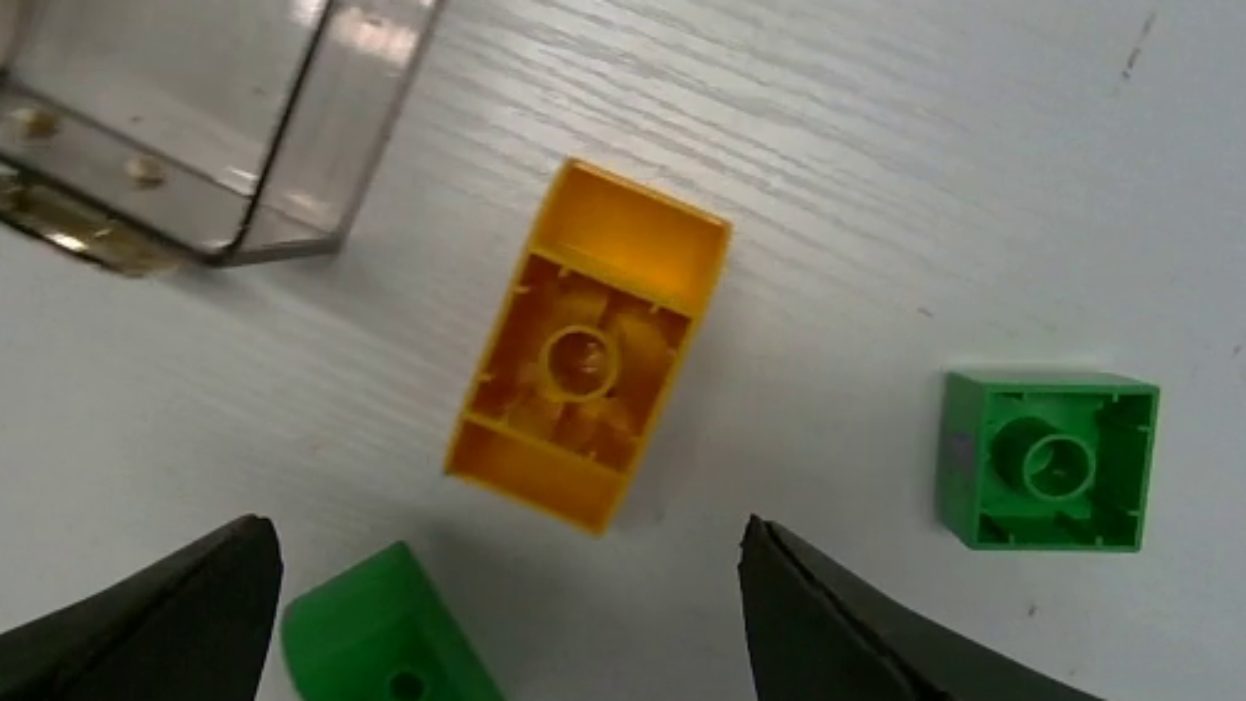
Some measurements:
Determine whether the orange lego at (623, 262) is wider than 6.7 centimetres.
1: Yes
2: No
2
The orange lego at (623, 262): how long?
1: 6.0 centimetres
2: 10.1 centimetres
1
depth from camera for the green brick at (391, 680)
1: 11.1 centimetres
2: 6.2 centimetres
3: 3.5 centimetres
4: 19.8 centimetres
4
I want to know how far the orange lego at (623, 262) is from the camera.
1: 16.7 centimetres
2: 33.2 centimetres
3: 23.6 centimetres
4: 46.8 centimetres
1
